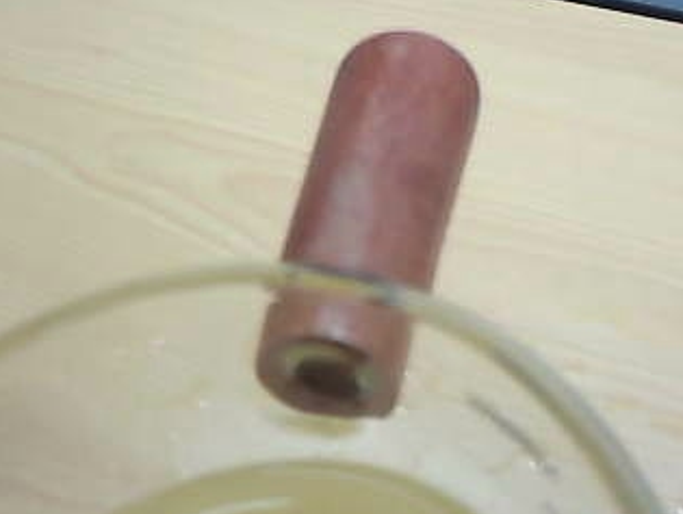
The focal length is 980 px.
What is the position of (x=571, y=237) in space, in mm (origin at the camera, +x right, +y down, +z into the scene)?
(91, -8, 389)

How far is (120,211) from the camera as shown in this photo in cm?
42.7

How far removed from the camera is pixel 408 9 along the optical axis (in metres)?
0.520

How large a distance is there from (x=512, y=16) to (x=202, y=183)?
0.627ft

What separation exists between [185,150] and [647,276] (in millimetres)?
212

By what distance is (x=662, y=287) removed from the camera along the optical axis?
367 mm

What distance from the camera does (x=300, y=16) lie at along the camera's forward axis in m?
0.525

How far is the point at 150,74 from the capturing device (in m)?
0.498

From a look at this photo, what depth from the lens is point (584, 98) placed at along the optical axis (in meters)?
0.451

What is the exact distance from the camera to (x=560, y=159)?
0.423 meters

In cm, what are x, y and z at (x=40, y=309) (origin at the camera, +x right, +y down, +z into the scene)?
(-11.6, 1.9, 39.0)

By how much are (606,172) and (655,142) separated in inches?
1.21

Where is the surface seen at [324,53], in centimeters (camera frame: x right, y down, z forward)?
(-0.9, -10.5, 49.9)

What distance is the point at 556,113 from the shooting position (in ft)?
1.459

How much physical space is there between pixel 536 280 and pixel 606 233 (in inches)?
1.52

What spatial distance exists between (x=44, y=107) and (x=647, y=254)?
0.294m

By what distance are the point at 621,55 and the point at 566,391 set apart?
0.211m

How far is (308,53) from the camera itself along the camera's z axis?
0.500 m
